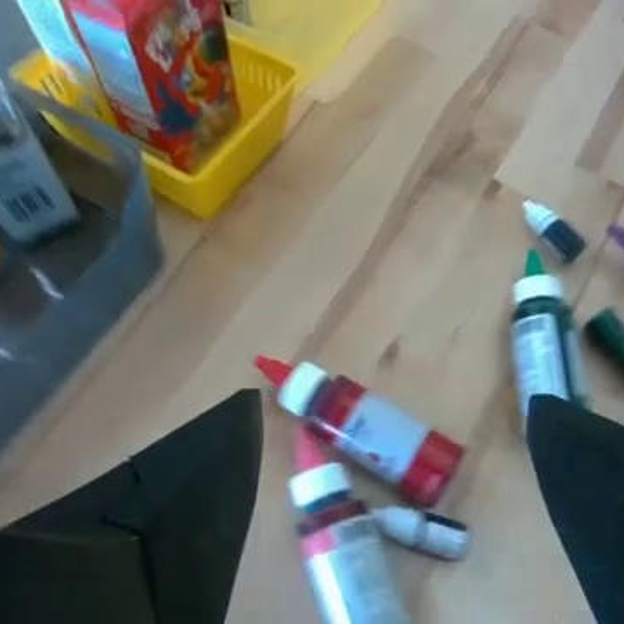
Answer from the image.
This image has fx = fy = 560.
<question>wrist cam: the red-tipped bottle at (368,425) above or below the jaws' center line, how far</question>
<answer>down: 89 mm</answer>
<question>How far is the red-tipped bottle at (368,425) beyond where the jaws currently end, along the gripper axis?</question>
<answer>about 145 mm</answer>
